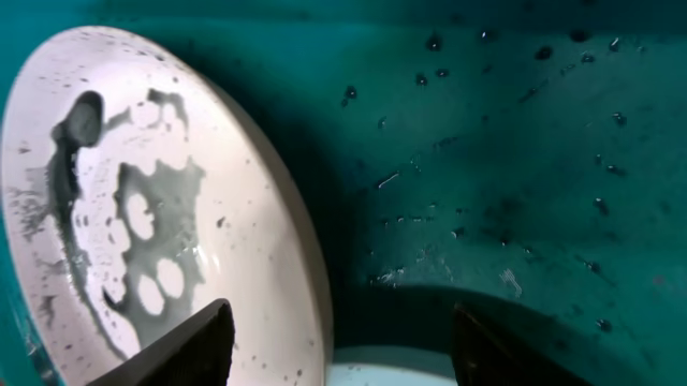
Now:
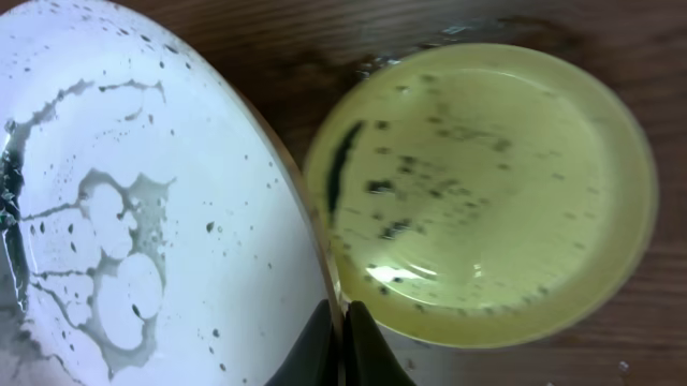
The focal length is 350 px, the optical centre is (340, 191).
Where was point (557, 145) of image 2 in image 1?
out of view
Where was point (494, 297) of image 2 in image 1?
out of view
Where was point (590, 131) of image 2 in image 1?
out of view
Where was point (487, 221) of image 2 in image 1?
out of view
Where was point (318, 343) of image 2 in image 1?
on the gripper
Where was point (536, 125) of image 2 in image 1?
out of view
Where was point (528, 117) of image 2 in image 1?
out of view
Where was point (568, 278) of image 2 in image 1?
out of view
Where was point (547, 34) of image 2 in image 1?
out of view
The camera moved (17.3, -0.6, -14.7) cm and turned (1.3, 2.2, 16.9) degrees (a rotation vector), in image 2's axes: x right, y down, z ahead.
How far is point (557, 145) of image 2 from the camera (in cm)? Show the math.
Same point in image 1: out of view, so can't triangulate
Depth ≈ 18.8 cm
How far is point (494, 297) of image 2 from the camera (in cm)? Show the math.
Same point in image 1: out of view, so can't triangulate
Depth ≈ 21.8 cm
